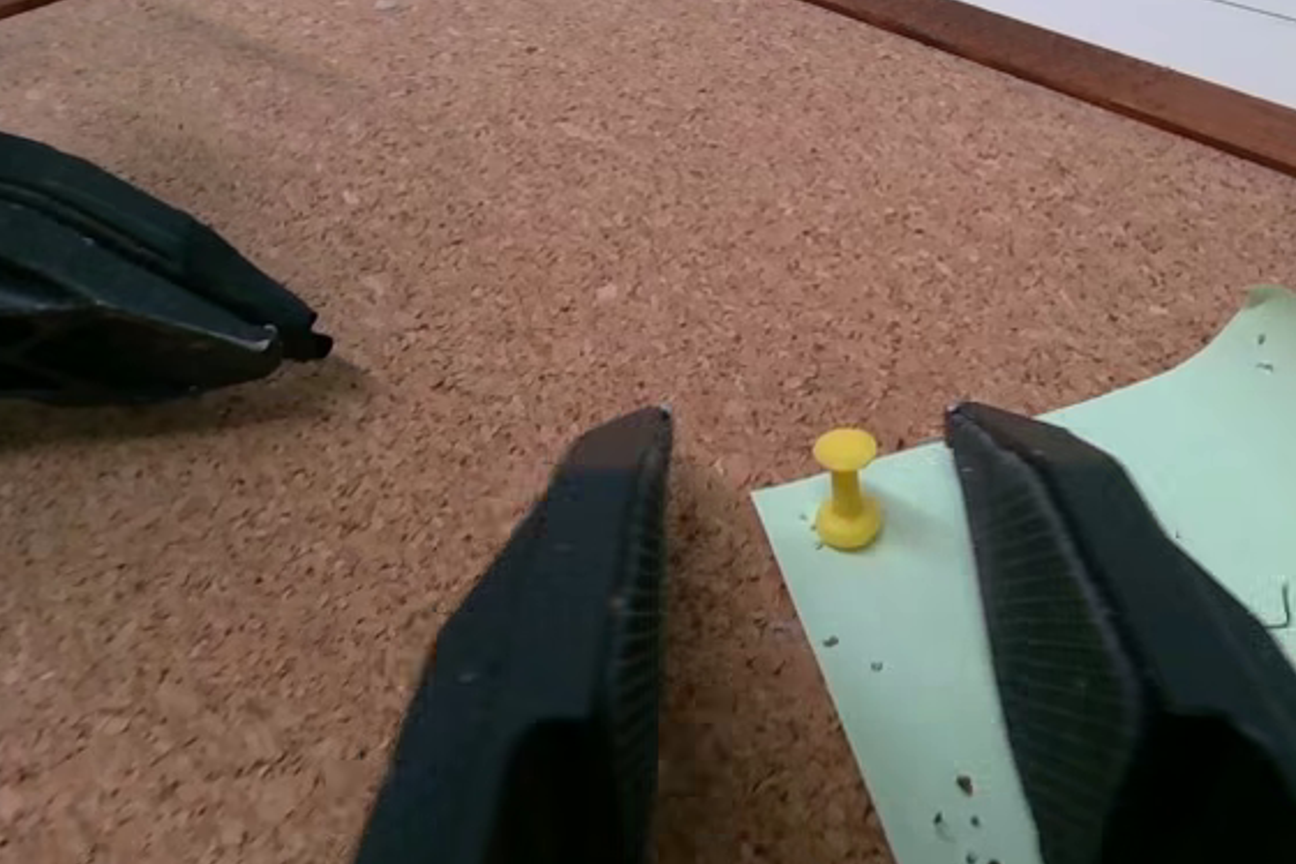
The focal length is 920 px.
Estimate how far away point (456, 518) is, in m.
0.105
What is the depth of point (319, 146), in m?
0.163
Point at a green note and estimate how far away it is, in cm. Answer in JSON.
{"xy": [1195, 514], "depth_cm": 10.2}
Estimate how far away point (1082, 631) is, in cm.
6.6
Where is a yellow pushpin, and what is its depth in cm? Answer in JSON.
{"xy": [846, 483], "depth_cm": 9.7}
